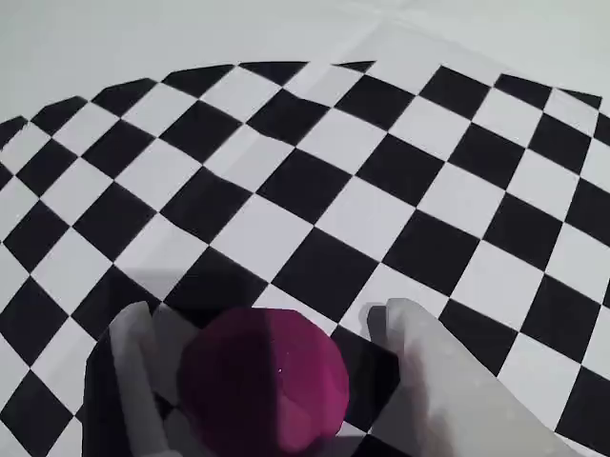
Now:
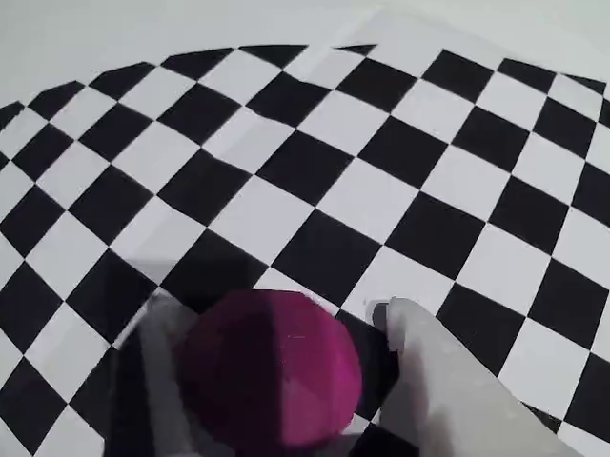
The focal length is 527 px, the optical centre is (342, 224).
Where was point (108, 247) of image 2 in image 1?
[112, 263]
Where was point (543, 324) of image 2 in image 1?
[536, 338]
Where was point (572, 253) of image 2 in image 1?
[565, 269]
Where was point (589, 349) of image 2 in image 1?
[580, 363]
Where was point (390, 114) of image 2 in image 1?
[387, 132]
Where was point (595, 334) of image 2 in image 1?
[586, 348]
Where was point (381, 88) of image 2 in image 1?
[379, 105]
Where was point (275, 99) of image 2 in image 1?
[275, 117]
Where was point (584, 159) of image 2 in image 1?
[579, 175]
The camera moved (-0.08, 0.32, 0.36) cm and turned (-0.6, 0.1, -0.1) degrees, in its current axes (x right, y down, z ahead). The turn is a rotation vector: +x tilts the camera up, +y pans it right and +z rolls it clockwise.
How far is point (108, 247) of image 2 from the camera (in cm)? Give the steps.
Same point in image 1: (112, 263)
Lens distortion: too large to triangulate
Depth ≈ 12.8 cm
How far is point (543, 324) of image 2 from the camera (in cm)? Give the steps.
Same point in image 1: (536, 338)
Lens distortion: too large to triangulate
Depth ≈ 11.8 cm
